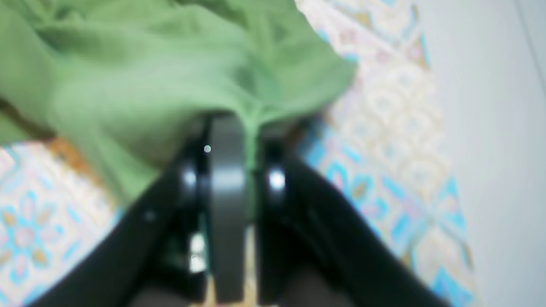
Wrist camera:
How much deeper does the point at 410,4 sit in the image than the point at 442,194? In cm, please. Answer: 6.2 cm farther.
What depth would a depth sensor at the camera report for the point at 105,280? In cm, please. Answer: The camera is 6.4 cm from the point at 105,280.
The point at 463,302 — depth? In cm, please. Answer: Roughly 29.6 cm from the viewpoint.
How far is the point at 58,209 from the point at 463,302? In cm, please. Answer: Straight line: 30.1 cm.
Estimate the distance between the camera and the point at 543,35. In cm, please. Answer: It's about 37.0 cm away.
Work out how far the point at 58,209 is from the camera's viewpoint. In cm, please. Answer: It's 33.2 cm away.
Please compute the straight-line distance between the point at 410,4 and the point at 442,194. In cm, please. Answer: Looks like 16.7 cm.
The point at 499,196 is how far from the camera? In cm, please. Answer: About 32.3 cm.
